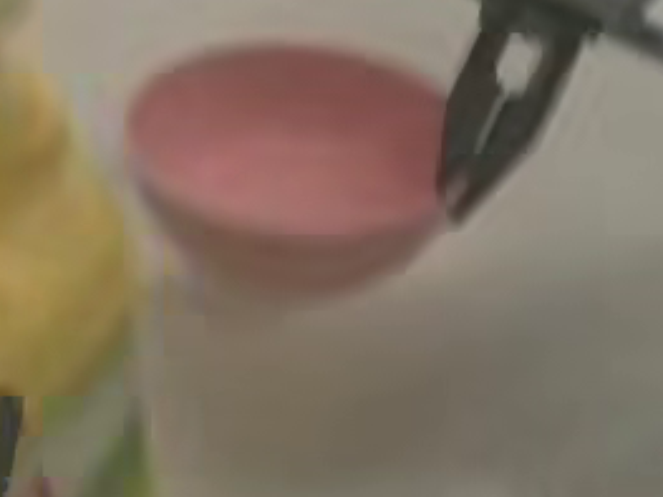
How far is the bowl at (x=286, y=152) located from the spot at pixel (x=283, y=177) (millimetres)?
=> My estimate is 14mm.
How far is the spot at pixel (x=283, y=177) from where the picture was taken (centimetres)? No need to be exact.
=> Its depth is about 38cm.
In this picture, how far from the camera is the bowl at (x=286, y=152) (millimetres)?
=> About 392mm from the camera.
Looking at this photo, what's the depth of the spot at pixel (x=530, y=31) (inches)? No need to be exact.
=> Close to 13in.
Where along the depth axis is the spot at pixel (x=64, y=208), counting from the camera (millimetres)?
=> 240mm from the camera.
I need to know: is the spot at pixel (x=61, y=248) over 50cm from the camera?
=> no
